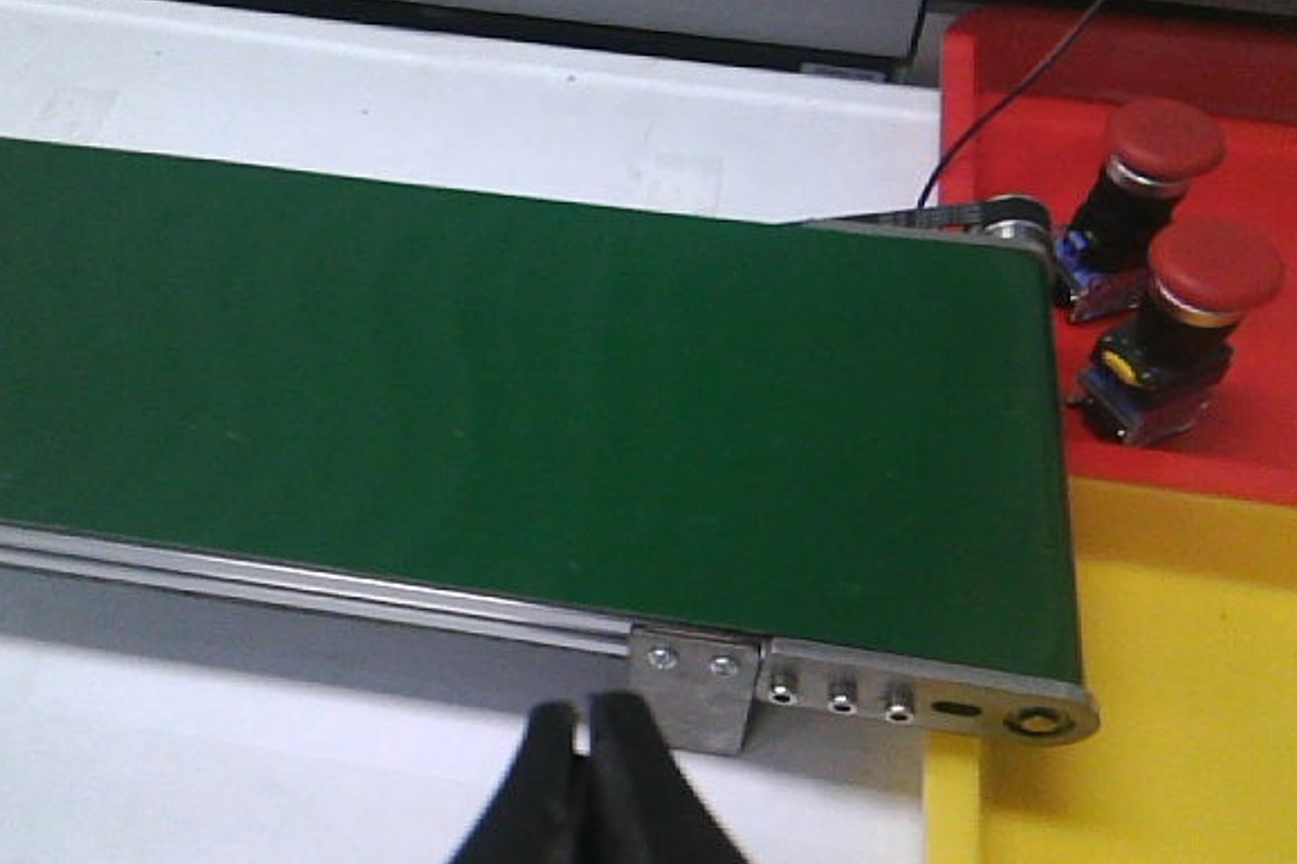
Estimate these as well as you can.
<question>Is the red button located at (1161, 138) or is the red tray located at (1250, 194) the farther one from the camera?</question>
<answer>The red tray</answer>
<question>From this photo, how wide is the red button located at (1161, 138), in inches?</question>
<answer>1.5 inches</answer>
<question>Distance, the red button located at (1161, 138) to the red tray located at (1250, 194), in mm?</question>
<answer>130 millimetres</answer>
